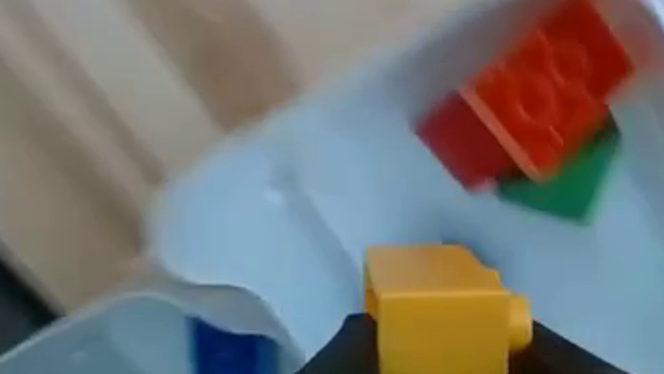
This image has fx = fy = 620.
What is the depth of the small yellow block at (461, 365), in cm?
9.5
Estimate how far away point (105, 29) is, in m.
0.24
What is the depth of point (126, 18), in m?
0.23
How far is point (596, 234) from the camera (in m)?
0.23
